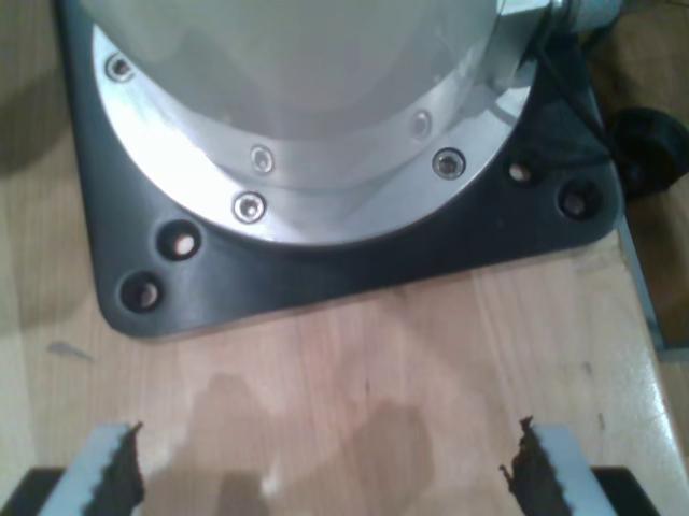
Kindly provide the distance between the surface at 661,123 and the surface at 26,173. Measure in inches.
7.1 inches.

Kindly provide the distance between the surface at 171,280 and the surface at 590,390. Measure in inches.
4.6 inches.

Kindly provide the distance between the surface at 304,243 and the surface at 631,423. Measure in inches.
3.9 inches.

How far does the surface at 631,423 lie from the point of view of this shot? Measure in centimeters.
17.5 centimeters.

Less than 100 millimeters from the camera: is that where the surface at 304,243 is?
Nope.

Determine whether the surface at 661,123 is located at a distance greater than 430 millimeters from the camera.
Nope.

